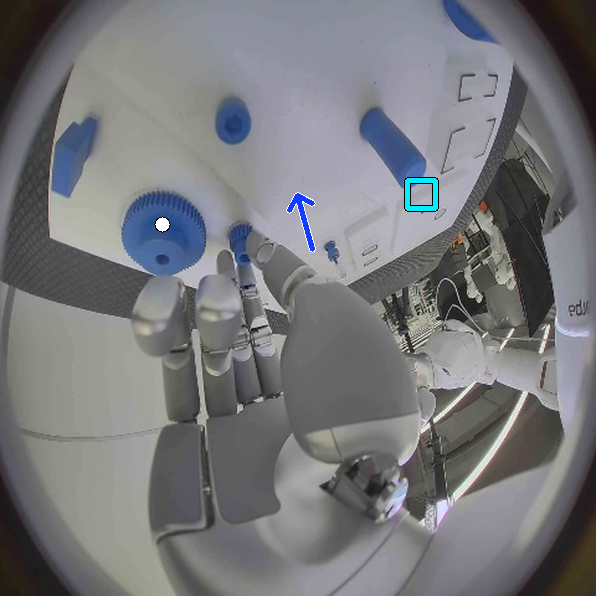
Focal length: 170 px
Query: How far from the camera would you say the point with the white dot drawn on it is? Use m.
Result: 0.079 m
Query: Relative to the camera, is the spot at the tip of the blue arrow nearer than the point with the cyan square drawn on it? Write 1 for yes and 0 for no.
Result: 1
